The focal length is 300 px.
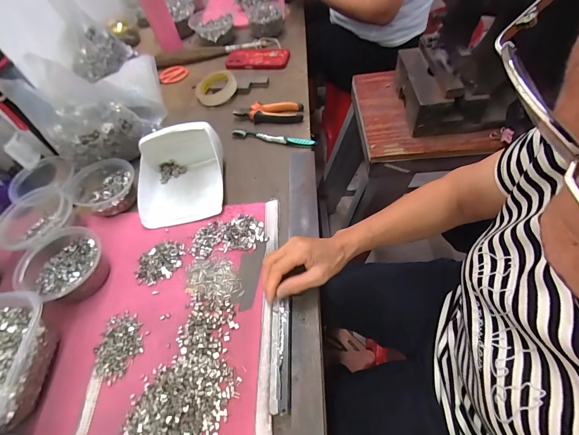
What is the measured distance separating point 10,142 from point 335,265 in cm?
63.2

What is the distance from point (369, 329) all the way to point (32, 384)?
1.690 ft

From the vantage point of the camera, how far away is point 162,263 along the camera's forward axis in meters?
0.47

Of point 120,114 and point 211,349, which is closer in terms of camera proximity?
point 211,349

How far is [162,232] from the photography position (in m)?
0.52

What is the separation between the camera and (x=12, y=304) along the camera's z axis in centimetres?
40.0

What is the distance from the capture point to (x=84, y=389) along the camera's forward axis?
1.275 feet

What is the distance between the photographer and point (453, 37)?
0.55 m

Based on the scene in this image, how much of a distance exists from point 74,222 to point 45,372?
0.770ft

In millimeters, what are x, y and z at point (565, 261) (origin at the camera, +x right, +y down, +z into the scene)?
(92, 15, 101)

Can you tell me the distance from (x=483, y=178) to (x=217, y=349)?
42.6 centimetres

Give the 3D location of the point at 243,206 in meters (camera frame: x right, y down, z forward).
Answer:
(-0.079, -0.018, 0.520)

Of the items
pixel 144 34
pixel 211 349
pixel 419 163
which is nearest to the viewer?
pixel 211 349

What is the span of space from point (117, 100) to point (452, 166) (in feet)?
2.39

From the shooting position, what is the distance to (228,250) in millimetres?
478

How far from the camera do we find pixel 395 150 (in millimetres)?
621

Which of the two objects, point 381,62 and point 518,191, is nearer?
point 518,191

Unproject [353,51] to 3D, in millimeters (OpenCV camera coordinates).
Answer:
(255, -658, 1197)

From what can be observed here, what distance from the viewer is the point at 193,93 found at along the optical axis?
0.75 meters

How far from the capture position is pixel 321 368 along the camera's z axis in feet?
1.27

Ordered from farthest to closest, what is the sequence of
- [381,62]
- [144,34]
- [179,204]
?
[381,62] → [144,34] → [179,204]

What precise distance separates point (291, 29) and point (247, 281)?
30.80 inches
